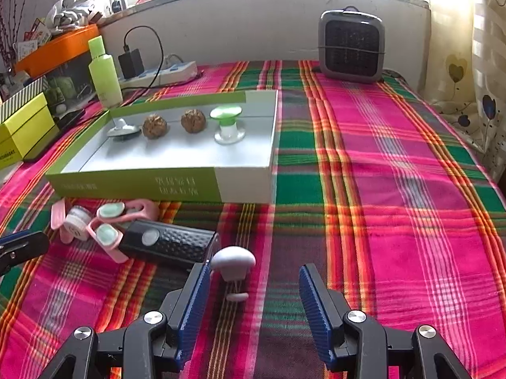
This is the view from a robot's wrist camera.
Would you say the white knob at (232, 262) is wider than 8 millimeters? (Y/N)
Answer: Y
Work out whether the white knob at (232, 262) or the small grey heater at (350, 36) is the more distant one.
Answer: small grey heater
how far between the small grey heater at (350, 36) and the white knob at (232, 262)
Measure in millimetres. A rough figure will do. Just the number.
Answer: 404
